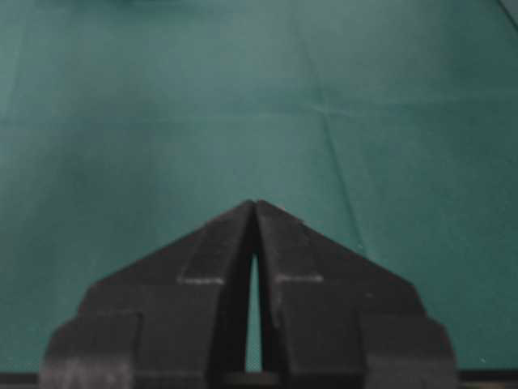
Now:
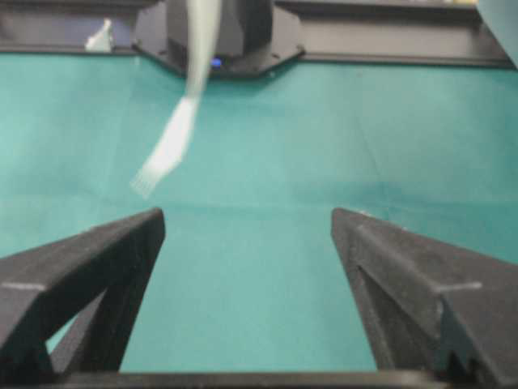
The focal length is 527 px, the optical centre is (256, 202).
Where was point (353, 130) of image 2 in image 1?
[290, 30]
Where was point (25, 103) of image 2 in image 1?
out of view
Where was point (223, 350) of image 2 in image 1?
hidden
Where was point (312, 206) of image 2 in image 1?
[244, 115]
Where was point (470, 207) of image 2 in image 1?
[414, 109]
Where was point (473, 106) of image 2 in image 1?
[420, 1]
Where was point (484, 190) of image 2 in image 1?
[429, 90]
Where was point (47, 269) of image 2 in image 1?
on the gripper
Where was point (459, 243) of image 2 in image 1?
[401, 148]
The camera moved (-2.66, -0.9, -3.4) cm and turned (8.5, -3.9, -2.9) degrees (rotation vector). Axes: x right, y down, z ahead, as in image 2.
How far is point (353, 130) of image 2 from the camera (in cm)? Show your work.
Match in image 1: (290, 30)
Lens distortion: small
Corrected for the turn = (290, 30) rotated by (-8.5, 3.9, 2.9) degrees = (331, 115)
Shift in x = 331 - 353 = -22 px
Pixels from centre = 331 - 256 = 75 px
Depth = (focal length · move right - pixels from centre · move ahead) / shift = (527 · (-2.66) - 75 · (-3.4)) / (-22) = (-1401.82 - (-255)) / (-22) = -1146.82 / (-22) = 52.1 cm
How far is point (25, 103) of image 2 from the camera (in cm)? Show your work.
Match in image 1: out of view, so can't triangulate
Depth by eye ≈ 52.9 cm
